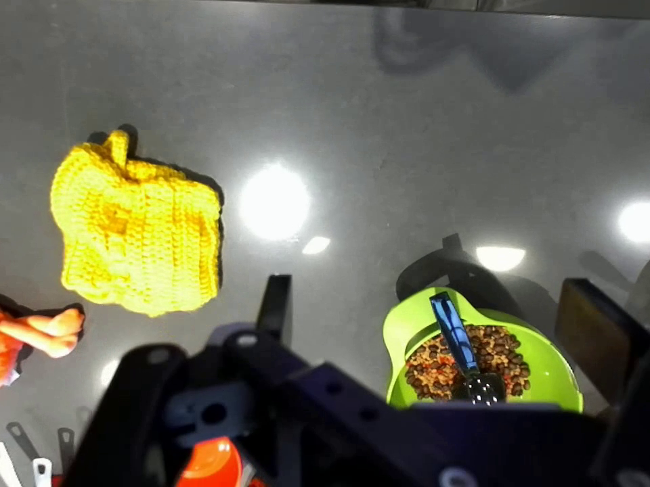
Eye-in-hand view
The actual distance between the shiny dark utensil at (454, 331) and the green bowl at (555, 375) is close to 14.7 centimeters.
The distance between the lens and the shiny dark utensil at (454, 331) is 43.5 centimeters.
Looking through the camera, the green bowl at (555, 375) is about 49.9 centimeters away.
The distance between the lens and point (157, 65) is 48.1 centimeters.
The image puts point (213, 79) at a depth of 48.2 centimeters.
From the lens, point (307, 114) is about 48.8 centimeters away.
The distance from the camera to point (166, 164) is 50.8 centimeters.
